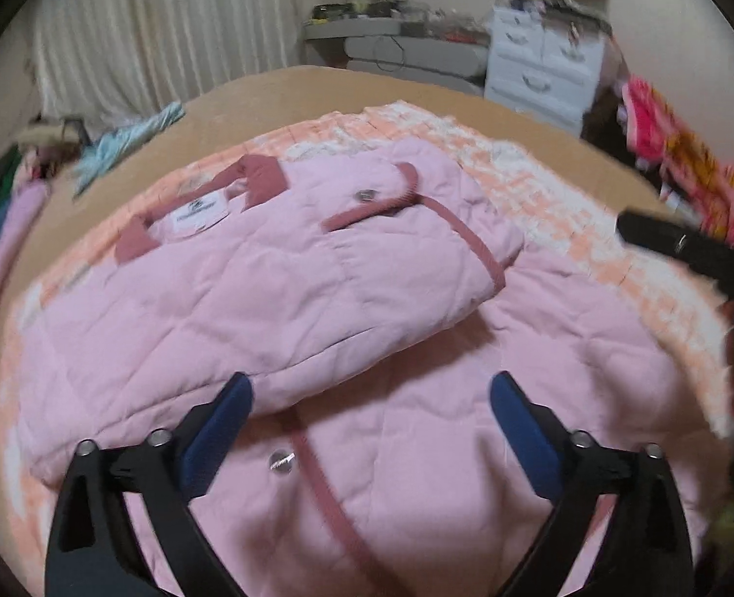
Q: What's the depth of the snap button near (x=281, y=461) in this frame in inches? No need to be exact. Spell it out.
A: six inches
Q: Where along the depth axis is the pink quilted jacket near (x=272, y=287), counting from the camera in inches? No need to be exact. Spell it out.
A: seven inches
Q: Tell me how far into the scene the surface at (x=224, y=66) sits, measured from the camera. Give it in inches. No need to be exact. Spell it out.
A: sixty-six inches
Q: Work out how far the surface at (x=602, y=249) is from the camera's viewpoint. Give it in inches. No need to be exact. Spell it out.
A: ten inches
Q: i need the depth for the surface at (x=149, y=136)
Give it in inches. No need to be exact. Spell it out.
A: twenty-six inches
Q: Next: the surface at (x=263, y=450) or the surface at (x=346, y=507), which is closer to the camera?
A: the surface at (x=346, y=507)
Q: Which one's further back, the surface at (x=213, y=94) or the surface at (x=609, y=163)?
A: the surface at (x=213, y=94)
